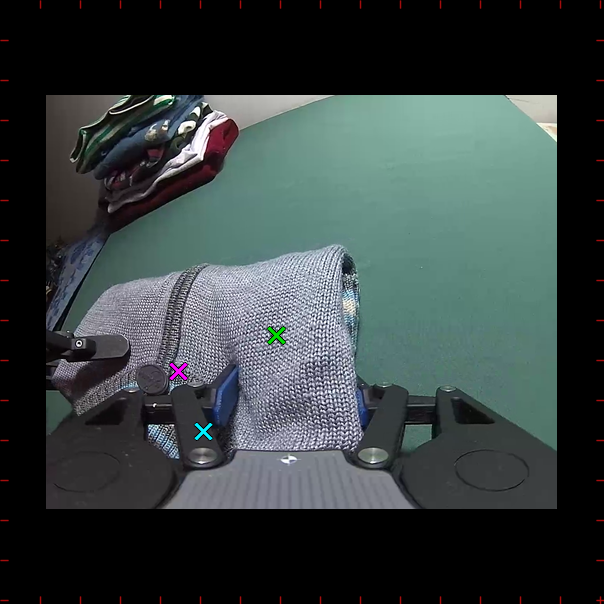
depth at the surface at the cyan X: 0.066m
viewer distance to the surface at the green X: 0.128m
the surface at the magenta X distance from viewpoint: 0.153m
